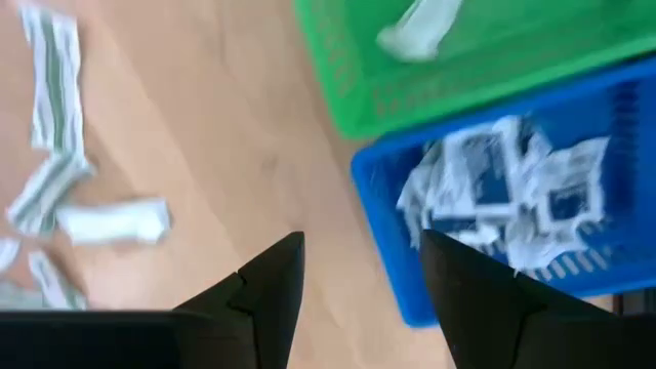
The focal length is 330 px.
How much should the hand move in the plane at right angles to the fingers to point right at the green bin at (451, 72)? Report lengths in centimetres. A rough figure will do. Answer: 5 to the right, 5 up
How far left/right must the TCP travel to sit in line with the blue bin at (620, 185)? Report lengths in centimetres. A rough figure will do. Answer: 16 to the right
